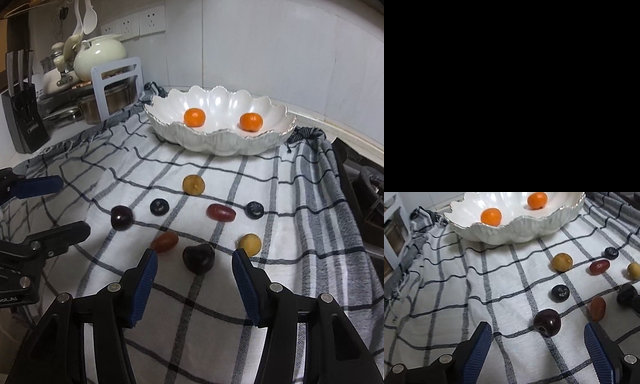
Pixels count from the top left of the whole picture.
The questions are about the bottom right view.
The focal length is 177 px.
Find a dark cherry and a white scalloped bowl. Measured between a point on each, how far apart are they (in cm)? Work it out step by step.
Dark cherry: at (547, 322), depth ~ 16.9 cm
White scalloped bowl: at (510, 237), depth ~ 25.8 cm
Gap in the image plane ~ 11.6 cm
Depth gap = 25.8 - 16.9 = 8.9 cm
Distance = sqrt(gap in the image plane**2 + depth gap**2) = sqrt(11.6**2 + 8.9**2) = 14.6 cm
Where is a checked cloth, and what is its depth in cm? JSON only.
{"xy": [447, 291], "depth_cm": 24.3}
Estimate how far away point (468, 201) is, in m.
0.368
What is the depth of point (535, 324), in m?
0.174
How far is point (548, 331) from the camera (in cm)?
16.9
